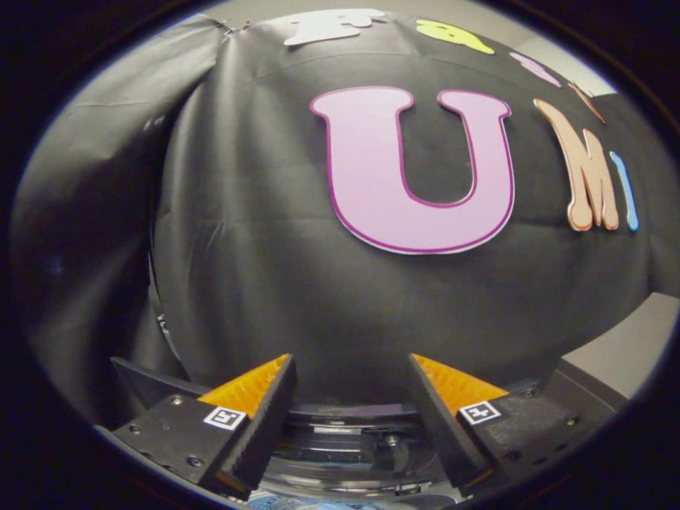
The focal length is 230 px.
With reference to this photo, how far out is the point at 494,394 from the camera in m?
0.072

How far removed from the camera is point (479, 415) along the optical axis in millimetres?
54

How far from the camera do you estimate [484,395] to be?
0.242ft

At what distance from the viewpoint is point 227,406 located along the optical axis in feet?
0.242

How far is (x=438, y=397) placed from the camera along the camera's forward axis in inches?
3.20

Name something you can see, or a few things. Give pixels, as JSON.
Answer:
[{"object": "washing machine", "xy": [348, 453]}, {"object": "dark raised panel", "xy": [144, 380]}]

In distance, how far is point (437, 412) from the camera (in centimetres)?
7.1

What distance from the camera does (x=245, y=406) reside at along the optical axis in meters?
0.077

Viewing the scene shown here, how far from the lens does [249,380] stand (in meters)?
0.105
